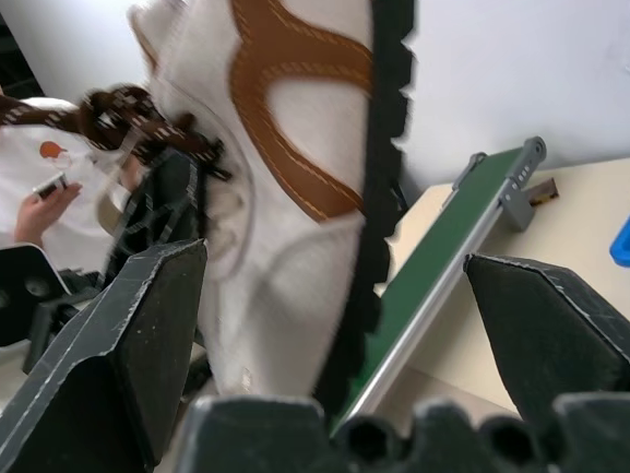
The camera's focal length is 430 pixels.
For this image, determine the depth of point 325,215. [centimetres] Relative to the camera, point 325,215 sits at a depth of 9.9 cm.
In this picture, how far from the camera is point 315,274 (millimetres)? Looking through the camera, point 315,274 is about 102 mm away.
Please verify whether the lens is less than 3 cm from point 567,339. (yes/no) no
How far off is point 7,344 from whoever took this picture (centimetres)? The depth of point 7,344 is 16.3 cm.
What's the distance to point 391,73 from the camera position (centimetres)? The z-distance from the camera to point 391,73 is 9.8 cm.
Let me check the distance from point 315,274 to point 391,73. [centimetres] distance from point 315,274 to point 391,73 is roughly 4.9 cm
